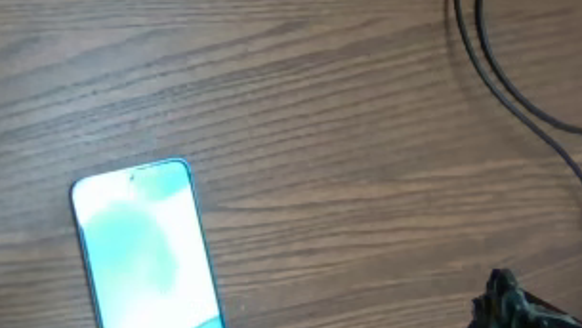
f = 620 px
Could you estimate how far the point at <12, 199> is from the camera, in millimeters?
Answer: approx. 350 mm
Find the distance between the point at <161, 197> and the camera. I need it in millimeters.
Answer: approx. 382 mm
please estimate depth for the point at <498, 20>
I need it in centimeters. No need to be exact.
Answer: approx. 53 cm
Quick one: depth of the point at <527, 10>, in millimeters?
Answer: approx. 545 mm
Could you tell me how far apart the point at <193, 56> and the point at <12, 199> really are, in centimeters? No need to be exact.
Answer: approx. 15 cm
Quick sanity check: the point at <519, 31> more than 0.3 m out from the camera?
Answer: yes
